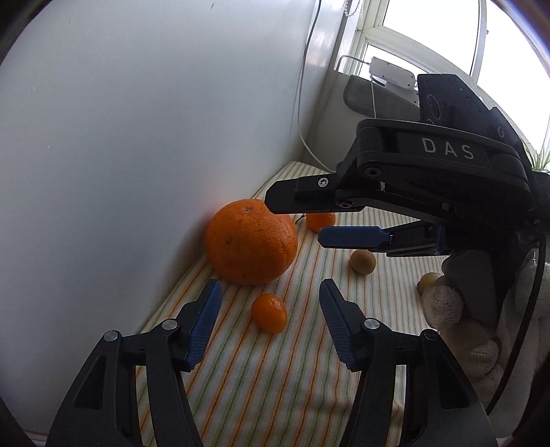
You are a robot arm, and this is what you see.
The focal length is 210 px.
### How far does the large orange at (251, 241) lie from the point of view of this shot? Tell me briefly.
141 mm from the camera.

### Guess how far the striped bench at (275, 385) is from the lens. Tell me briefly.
Close to 107 mm.

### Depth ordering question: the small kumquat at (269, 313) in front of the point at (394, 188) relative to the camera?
No

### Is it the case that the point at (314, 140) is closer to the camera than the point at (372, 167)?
No

